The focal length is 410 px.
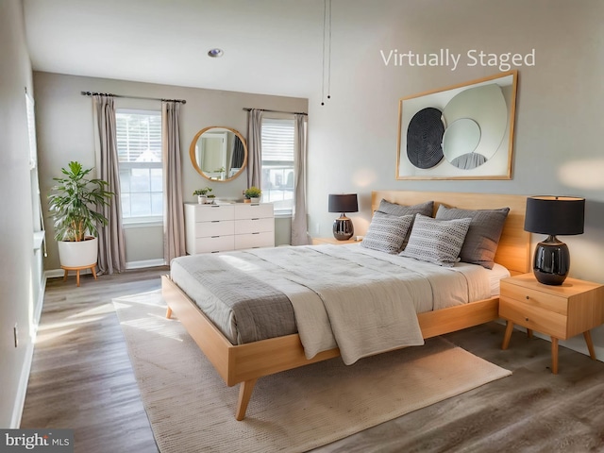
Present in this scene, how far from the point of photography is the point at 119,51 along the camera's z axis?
439 cm

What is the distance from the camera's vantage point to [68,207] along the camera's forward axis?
4.60m

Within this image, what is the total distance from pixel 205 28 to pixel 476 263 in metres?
3.36

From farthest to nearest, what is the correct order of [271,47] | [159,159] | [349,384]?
[159,159], [271,47], [349,384]

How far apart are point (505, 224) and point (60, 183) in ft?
16.0

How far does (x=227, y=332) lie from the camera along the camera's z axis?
7.43 ft

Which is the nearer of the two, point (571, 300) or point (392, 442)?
point (392, 442)

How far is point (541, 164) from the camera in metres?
3.19

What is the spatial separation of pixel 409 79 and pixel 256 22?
167cm

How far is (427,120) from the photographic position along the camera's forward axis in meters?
4.10

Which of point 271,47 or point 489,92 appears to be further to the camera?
point 271,47

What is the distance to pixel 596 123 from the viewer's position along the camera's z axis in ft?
9.27

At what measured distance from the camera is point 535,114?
3.21 meters

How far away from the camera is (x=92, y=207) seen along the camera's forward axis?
202 inches

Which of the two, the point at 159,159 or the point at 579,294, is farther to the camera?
the point at 159,159

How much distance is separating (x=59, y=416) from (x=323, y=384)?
1454mm

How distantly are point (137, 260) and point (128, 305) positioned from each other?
171 centimetres

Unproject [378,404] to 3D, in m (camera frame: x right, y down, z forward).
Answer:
(0.43, 1.00, 2.31)

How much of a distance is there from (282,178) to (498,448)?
5065 millimetres

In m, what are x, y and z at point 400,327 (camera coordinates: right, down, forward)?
(0.63, 0.64, 2.63)

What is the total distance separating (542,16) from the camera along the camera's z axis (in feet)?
10.2

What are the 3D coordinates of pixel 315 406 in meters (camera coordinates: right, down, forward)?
(0.08, 1.00, 2.29)

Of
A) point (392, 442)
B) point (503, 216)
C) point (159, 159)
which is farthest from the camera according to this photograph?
point (159, 159)
